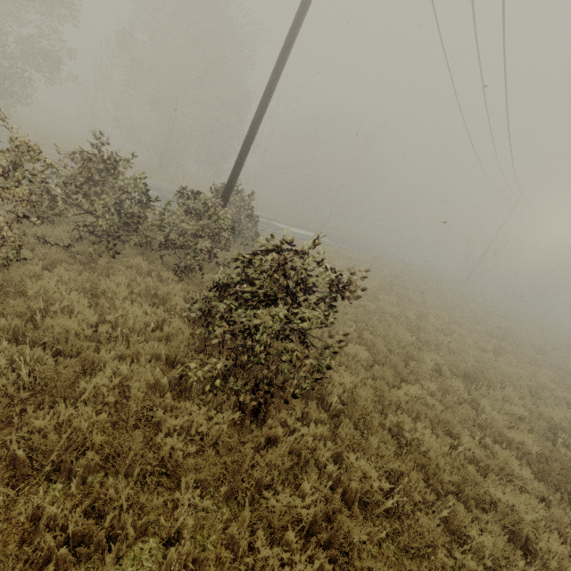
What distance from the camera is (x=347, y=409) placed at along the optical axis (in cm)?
570

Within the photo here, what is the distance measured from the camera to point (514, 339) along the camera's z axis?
16422 millimetres

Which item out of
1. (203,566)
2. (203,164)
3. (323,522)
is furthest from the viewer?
(203,164)

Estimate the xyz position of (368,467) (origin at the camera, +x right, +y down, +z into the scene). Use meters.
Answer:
(1.18, 2.56, 4.03)

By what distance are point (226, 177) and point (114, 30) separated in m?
30.6

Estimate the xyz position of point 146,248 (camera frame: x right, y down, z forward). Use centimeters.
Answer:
(-430, -115, 885)

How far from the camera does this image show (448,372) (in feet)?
28.5

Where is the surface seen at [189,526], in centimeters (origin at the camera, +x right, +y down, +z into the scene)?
(-99, 248, 293)

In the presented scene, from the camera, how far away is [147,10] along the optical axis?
27.0m

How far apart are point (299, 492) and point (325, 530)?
1.65 feet

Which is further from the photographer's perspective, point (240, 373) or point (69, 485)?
point (240, 373)

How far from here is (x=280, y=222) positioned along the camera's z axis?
25.5 metres

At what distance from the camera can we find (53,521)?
2.69 metres

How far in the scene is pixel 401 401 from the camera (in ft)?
21.0

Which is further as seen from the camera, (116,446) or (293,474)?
(293,474)

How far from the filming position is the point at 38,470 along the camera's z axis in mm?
3090

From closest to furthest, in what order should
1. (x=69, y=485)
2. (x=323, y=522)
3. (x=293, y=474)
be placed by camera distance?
(x=69, y=485)
(x=323, y=522)
(x=293, y=474)

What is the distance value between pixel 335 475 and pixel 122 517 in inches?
97.9

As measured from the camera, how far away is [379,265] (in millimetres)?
23766

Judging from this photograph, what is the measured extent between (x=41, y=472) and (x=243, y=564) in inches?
93.6

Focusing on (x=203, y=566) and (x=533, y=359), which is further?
(x=533, y=359)
